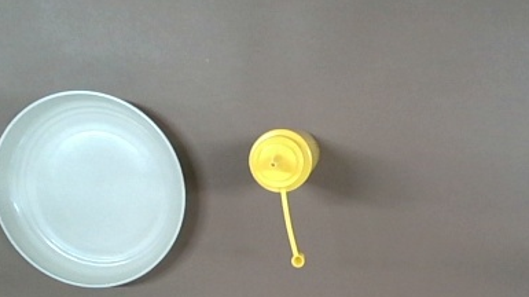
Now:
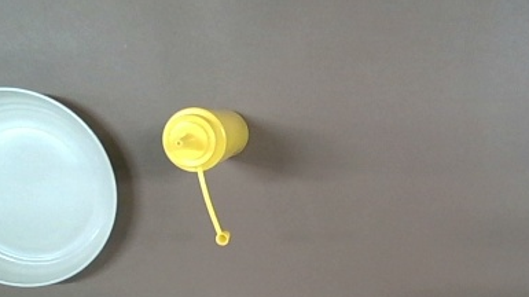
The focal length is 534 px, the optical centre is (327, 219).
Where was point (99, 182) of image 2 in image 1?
[168, 190]
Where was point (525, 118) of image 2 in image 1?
out of view
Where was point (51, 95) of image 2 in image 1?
[131, 102]
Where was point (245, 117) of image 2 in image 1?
[317, 139]
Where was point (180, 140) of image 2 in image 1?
[272, 162]
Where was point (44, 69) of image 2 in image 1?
[126, 76]
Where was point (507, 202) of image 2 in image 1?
out of view
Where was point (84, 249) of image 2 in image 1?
[145, 255]
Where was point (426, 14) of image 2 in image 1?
[507, 53]
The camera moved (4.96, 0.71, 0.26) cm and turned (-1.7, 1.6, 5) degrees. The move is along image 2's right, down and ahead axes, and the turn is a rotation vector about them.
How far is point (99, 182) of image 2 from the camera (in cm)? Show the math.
Match in image 1: (168, 190)
Lens distortion: small
Corrected for the turn = (168, 190) rotated by (1.7, -1.6, -5) degrees = (149, 189)
Disparity in x = 149 - 99 = 50 px
Pixels from centre = 149 - 327 = -178 px
Depth = (focal length * move right - pixels from centre * move ahead) / disparity = (534 * 4.96 - (-178) * 0.26) / 50 = (2648.64 - (-46.28)) / 50 = 2694.92 / 50 = 53.9 cm
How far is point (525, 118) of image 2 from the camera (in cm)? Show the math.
Match in image 1: out of view, so can't triangulate
Depth by eye ≈ 52.8 cm
